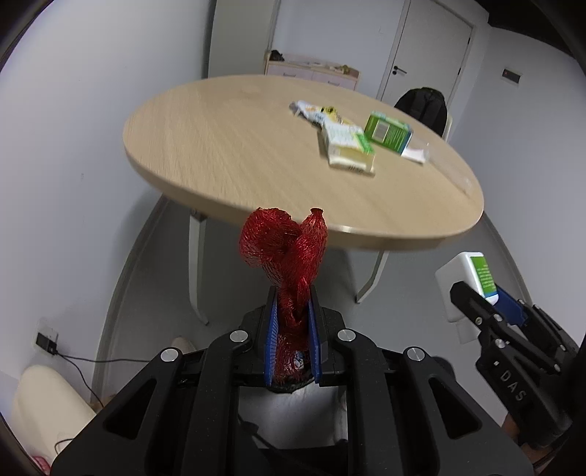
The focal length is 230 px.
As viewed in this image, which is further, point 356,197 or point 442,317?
point 442,317

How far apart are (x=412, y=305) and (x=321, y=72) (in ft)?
6.15

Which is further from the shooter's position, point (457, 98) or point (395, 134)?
point (457, 98)

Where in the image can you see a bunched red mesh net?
(289, 256)

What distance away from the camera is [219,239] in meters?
1.08

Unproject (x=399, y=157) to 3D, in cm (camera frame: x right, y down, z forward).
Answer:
(17.5, -13.3, 31.7)

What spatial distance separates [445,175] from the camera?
0.32 metres

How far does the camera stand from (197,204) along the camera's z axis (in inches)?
7.57

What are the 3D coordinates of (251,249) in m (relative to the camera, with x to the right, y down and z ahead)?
(-0.024, 0.006, 0.135)

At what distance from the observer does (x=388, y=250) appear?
0.661 ft

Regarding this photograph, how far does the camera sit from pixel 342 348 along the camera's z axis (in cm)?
7.1

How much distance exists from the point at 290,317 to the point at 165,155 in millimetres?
226

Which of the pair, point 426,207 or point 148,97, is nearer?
point 426,207

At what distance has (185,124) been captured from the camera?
0.28 meters

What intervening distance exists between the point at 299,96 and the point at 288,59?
173.0 centimetres

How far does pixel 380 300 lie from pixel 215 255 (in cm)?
81.0

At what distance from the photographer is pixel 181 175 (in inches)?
7.69

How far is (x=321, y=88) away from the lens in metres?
0.62
